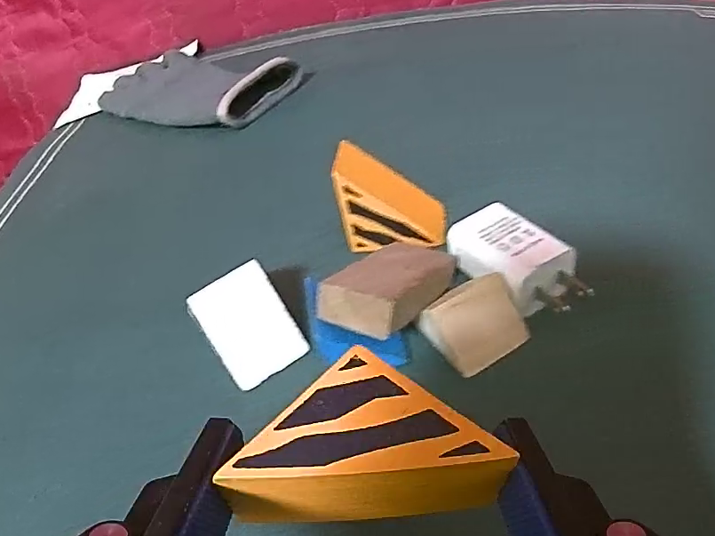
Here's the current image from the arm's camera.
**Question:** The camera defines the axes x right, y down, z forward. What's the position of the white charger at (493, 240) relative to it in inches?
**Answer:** [1.8, -0.7, 7.9]

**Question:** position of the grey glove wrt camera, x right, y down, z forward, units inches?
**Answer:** [-6.3, -6.1, 15.7]

